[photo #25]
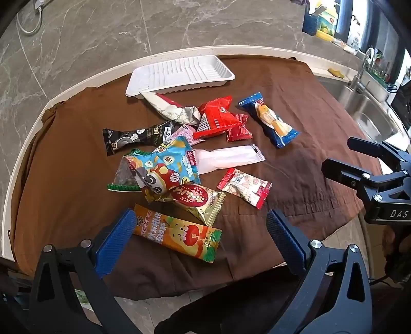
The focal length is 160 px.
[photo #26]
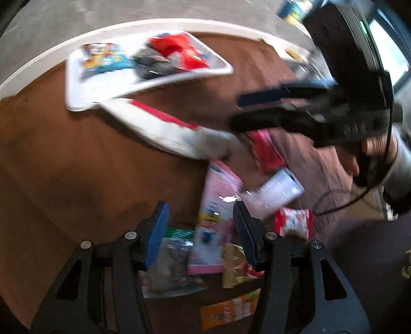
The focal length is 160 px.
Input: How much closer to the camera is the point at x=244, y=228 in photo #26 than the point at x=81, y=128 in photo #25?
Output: 0.258 m
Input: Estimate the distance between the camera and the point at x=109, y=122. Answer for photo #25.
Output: 0.342 m
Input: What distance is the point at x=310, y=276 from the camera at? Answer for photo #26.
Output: 0.045 m
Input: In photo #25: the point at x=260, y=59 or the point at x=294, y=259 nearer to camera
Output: the point at x=294, y=259
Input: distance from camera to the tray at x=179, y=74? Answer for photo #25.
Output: 0.458 m
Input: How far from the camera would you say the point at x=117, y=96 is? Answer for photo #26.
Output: 0.184 m
